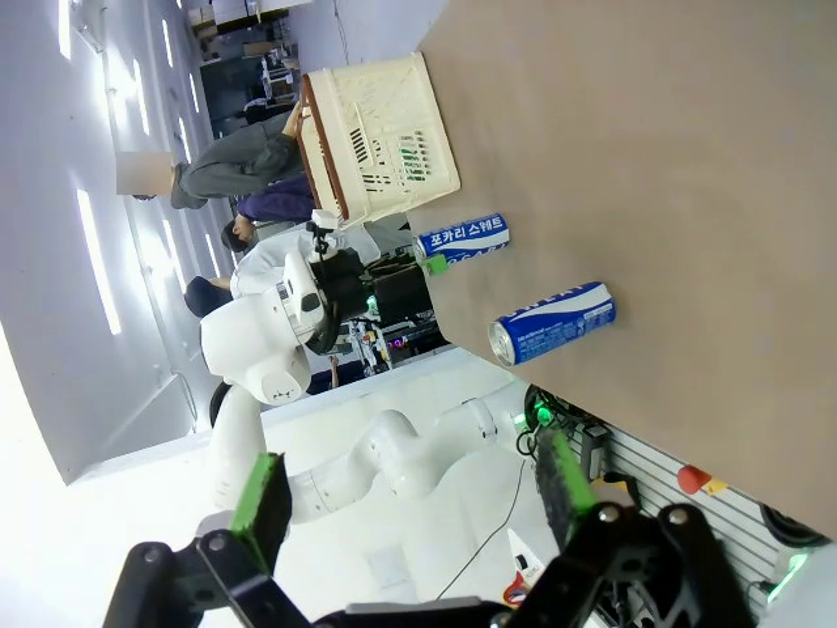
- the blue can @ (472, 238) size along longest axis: 13.5 cm
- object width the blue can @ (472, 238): 4.8 cm
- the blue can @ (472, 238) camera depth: 64.6 cm
